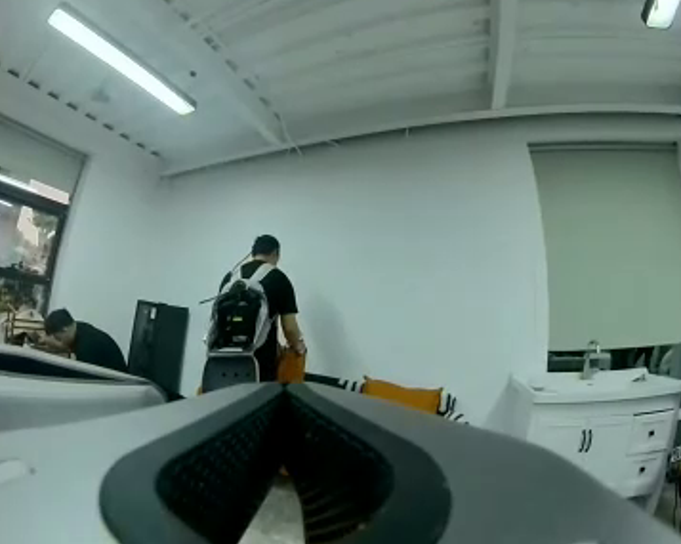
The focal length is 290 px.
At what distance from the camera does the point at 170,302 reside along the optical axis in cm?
278.1

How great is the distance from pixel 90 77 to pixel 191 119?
102.0cm

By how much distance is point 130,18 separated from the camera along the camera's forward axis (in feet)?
3.66

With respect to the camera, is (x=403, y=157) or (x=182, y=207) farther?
(x=182, y=207)

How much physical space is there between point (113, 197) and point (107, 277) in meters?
0.92

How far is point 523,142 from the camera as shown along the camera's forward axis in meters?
1.94

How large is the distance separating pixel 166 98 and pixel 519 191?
8.451 ft

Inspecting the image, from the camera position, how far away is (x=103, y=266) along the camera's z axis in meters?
2.51

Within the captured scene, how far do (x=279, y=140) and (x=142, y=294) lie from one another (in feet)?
7.98

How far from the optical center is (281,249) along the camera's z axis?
8.053ft

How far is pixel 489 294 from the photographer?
74.71 inches

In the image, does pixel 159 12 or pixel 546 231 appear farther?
pixel 546 231

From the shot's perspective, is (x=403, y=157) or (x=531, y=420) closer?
(x=531, y=420)

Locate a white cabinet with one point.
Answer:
(609, 415)

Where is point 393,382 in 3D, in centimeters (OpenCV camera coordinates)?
(38.5, 77.6, 200.9)

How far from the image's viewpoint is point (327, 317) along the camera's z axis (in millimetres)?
2237

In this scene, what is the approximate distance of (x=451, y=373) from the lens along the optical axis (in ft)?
6.23

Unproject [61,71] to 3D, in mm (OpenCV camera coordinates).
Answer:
(-2295, -1686, 1393)

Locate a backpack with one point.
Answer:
[241,312]
